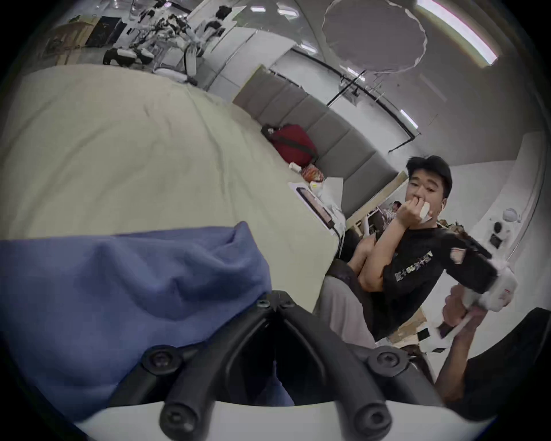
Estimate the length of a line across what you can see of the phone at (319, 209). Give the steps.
True size ≈ 16.6 cm
Endpoints: (300, 186), (333, 226)
Size in pixels = √((333 - 300)² + (226 - 186)²) = 52 px
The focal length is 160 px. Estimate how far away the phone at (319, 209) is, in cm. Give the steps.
Distance = focal length · true size / size in pixels = 160 · 16.6 / 52 = 51.1 cm
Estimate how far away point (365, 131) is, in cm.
514.1
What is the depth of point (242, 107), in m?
0.917
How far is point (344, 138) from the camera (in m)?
0.685
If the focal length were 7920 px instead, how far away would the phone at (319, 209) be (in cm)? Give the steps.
Distance = focal length · true size / size in pixels = 7920 · 16.6 / 52 = 2528.3 cm
